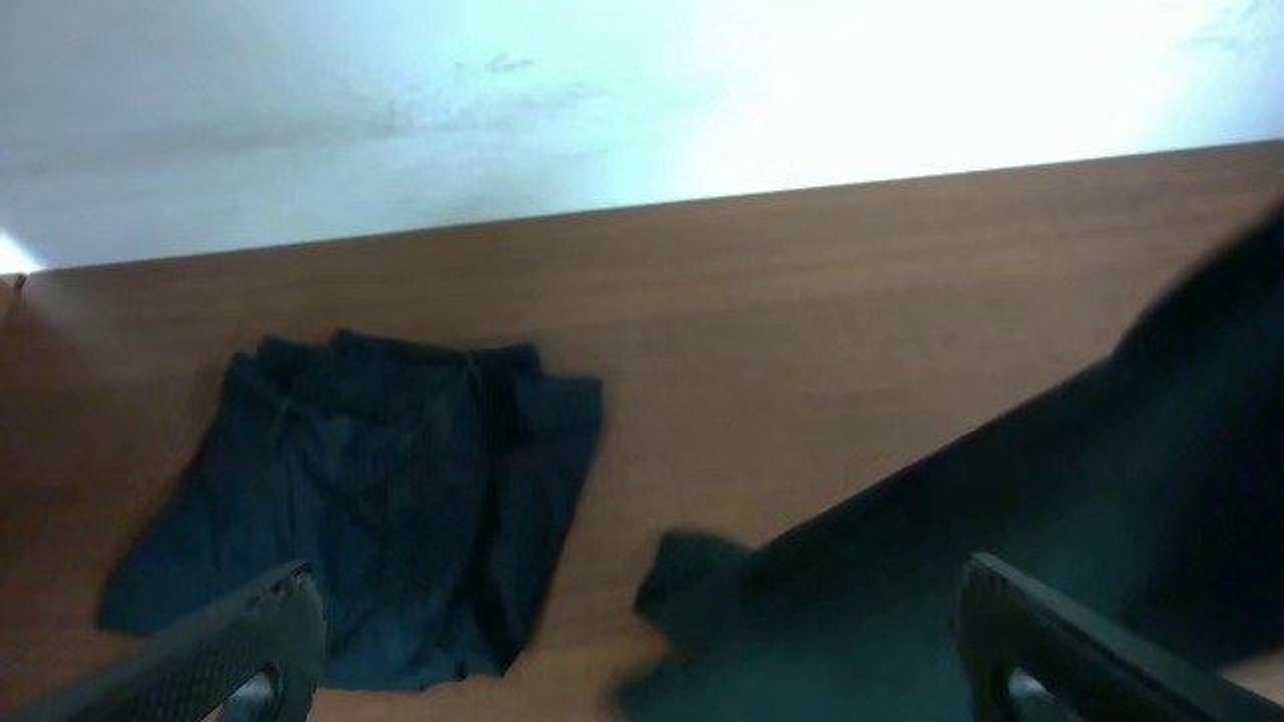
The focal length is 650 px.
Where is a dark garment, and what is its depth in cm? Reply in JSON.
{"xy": [390, 468], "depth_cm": 47.9}
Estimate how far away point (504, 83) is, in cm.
55.6
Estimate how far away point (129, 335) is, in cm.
60.4
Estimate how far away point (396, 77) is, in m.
0.538
